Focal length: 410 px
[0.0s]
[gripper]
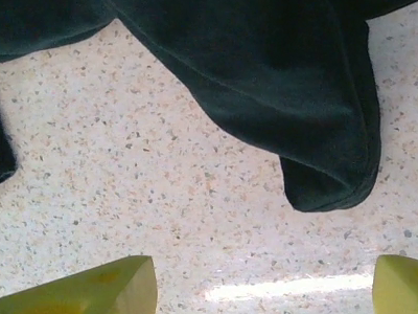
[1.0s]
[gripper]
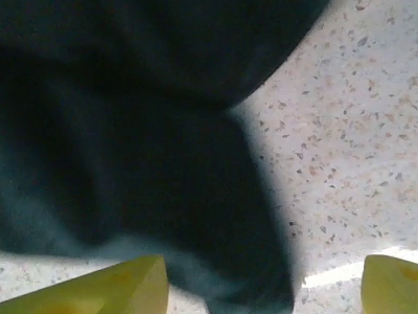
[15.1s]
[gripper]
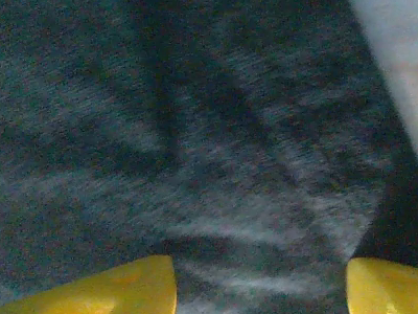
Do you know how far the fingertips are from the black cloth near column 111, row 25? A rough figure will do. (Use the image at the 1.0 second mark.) Around 13 cm, I'd say.
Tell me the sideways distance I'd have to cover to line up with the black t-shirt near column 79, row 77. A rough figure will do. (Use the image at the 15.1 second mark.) My estimate is 4 cm left.
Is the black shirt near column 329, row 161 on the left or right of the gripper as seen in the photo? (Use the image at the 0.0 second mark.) Going by the photo, right.
